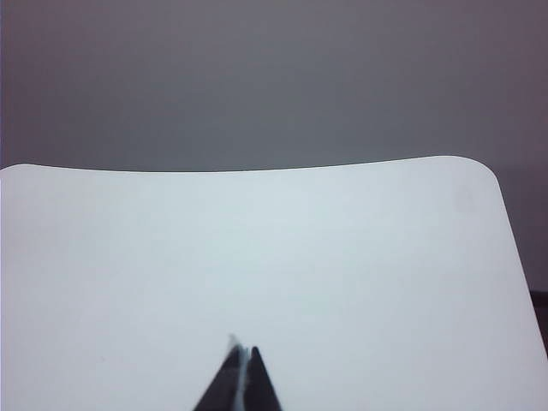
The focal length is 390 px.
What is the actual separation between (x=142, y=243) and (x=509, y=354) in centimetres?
36.1

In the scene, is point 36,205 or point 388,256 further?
point 36,205

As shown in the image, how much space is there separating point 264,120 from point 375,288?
452 mm

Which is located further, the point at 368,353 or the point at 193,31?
the point at 193,31

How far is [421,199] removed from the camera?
416 millimetres

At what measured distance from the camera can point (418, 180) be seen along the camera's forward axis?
0.439 meters

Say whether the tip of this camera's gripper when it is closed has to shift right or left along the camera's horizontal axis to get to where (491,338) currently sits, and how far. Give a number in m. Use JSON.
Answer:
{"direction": "right", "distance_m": 0.165}

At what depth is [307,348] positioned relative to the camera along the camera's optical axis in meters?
0.307

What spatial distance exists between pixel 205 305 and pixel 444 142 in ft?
1.621

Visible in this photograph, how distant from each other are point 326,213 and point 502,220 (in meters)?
0.169

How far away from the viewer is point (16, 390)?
0.318 meters

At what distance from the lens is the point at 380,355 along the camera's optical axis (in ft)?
0.958

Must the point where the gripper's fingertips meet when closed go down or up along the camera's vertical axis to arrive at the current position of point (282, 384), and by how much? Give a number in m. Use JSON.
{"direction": "down", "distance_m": 0.095}

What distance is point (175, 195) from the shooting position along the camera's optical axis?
0.501 meters

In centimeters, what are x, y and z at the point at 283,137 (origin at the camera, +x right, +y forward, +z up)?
(0.9, 72.5, 12.5)

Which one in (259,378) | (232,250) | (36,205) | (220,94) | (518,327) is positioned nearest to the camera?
(259,378)

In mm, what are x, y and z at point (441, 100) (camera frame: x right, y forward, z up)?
(253, 610, 162)

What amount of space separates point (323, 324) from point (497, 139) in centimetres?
48.2

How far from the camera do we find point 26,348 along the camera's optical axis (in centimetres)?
35.1

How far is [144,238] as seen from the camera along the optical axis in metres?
0.445

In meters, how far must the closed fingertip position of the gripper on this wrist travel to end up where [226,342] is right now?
0.242

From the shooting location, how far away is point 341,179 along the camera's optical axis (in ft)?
1.533

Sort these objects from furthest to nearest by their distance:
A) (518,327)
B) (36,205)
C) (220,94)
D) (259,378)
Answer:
(220,94)
(36,205)
(518,327)
(259,378)

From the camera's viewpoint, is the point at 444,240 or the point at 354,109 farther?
the point at 354,109

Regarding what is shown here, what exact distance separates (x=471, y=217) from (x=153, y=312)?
31.6cm

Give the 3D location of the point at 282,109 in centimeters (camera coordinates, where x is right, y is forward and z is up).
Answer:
(0.6, 69.1, 16.9)

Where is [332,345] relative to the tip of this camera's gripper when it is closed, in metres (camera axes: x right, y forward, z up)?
(0.051, 0.209, -0.073)
